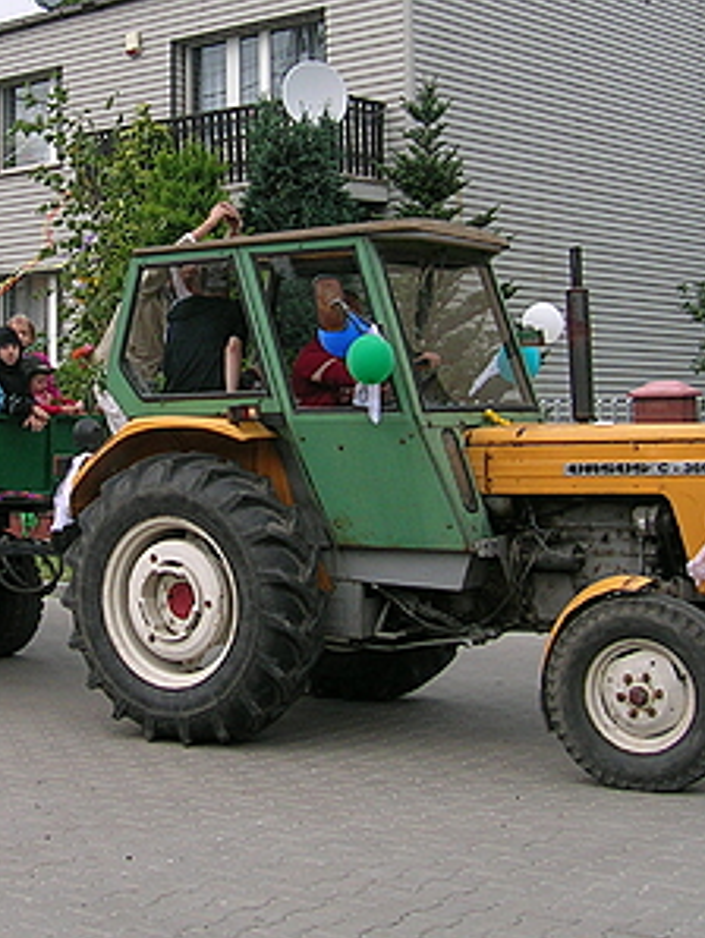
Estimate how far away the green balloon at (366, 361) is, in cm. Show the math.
Endpoints: (370, 332), (370, 384)
Physical span ≈ 22.8 cm
Span in pixels = 384 - 332 = 52 px
Focal length ≈ 1670 px
Distance = focal length * physical span / span in pixels = 1670 * 22.8 / 52 = 732.2 cm
